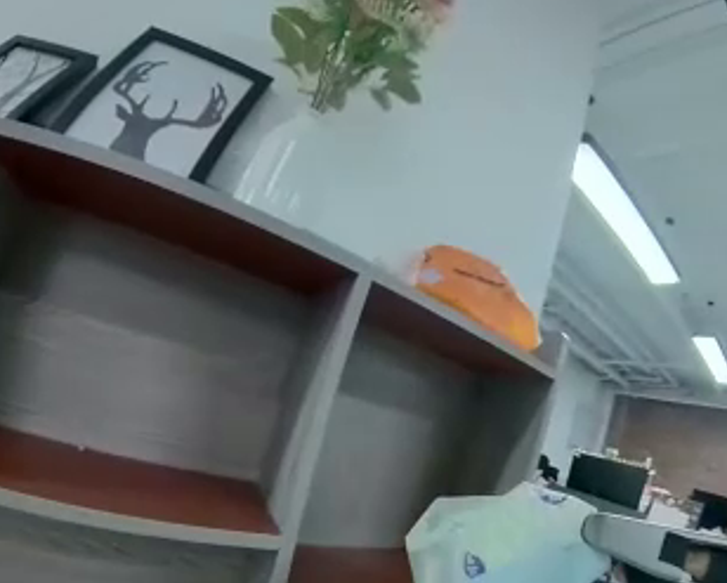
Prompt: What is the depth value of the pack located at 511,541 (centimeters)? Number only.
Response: 17.4

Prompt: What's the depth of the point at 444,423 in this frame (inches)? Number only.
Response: 17.4

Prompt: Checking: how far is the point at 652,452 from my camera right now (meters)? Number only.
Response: 3.370

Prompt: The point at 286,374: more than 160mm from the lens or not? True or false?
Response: True

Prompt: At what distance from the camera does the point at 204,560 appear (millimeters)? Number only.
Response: 299

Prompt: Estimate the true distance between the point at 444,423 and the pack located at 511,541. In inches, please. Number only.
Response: 10.5

